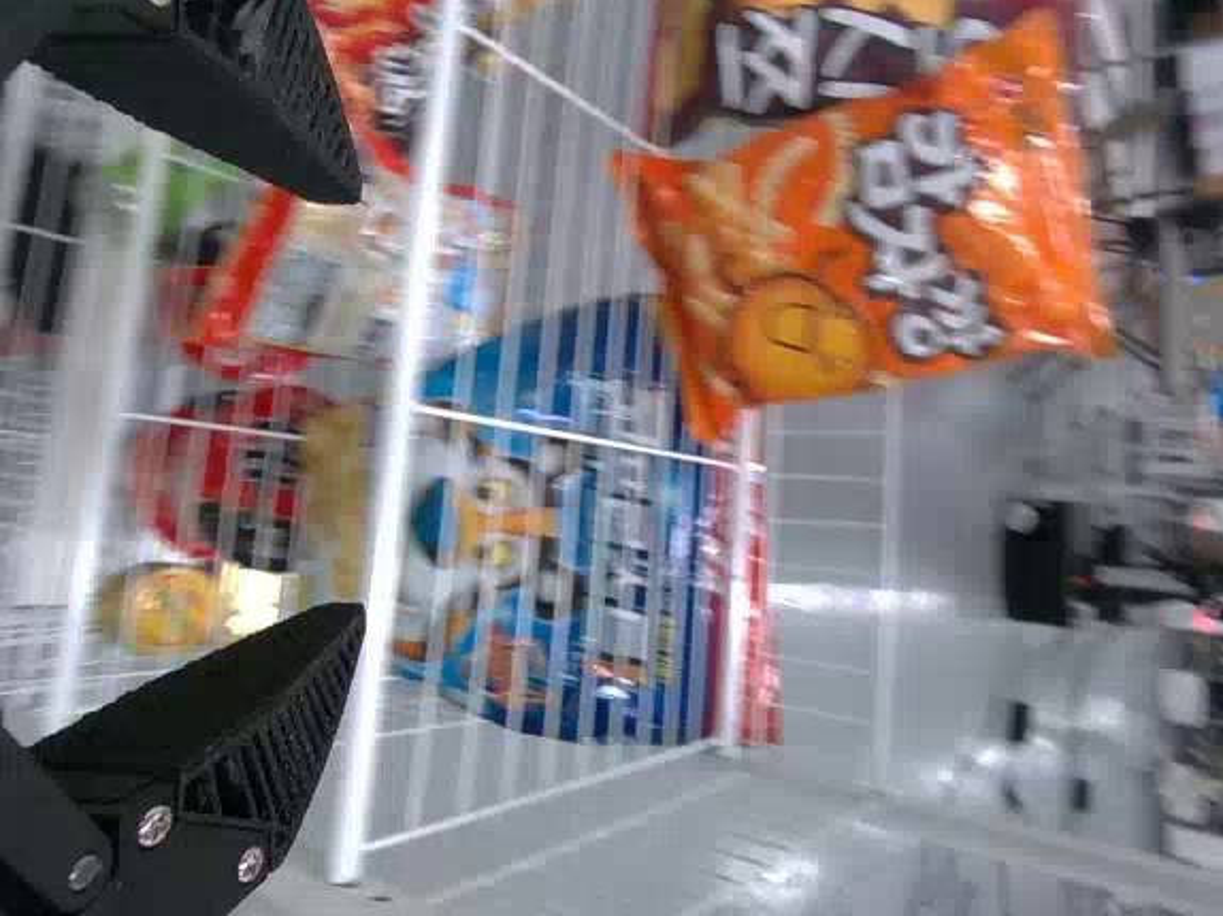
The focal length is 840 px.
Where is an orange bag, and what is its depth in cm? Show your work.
Position in the image: (887, 239)
Opposite edges: (664, 272), (1082, 179)
Size in the image = √((1082 - 664)² + (272 - 179)²) = 428 px
Real size ≈ 21.2 cm
Depth = focal length × real size / size in the image = 840 × 21.2 / 428 = 41.6 cm
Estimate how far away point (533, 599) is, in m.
0.50
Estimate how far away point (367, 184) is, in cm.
54.0
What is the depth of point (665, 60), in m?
0.47
